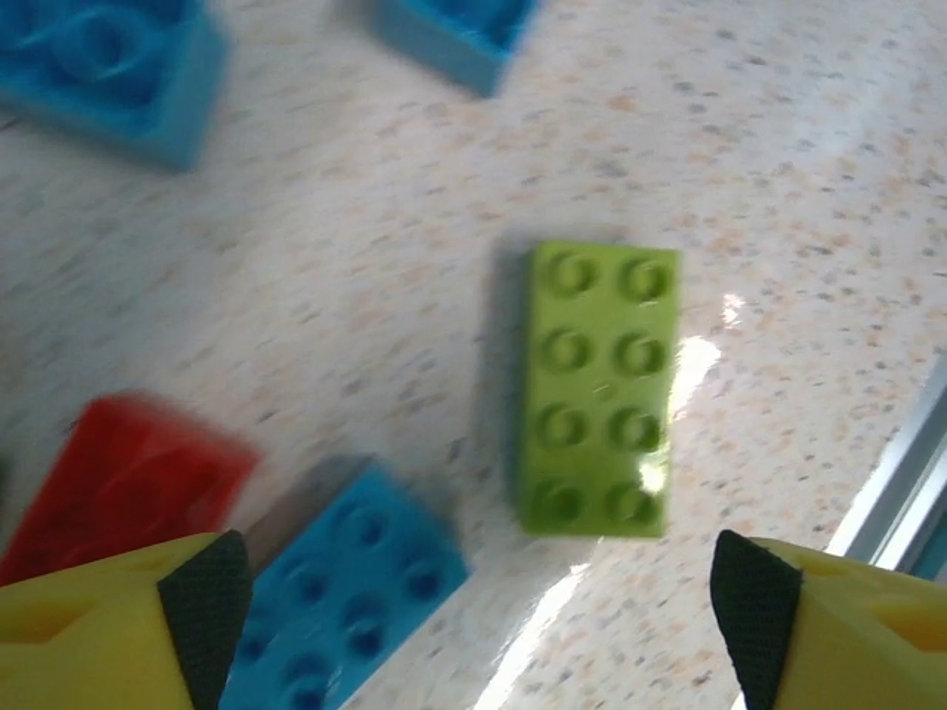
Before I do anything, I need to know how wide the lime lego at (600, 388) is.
Approximately 3.2 cm
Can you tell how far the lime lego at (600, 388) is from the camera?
Approximately 12.4 cm
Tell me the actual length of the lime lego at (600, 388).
Approximately 6.3 cm
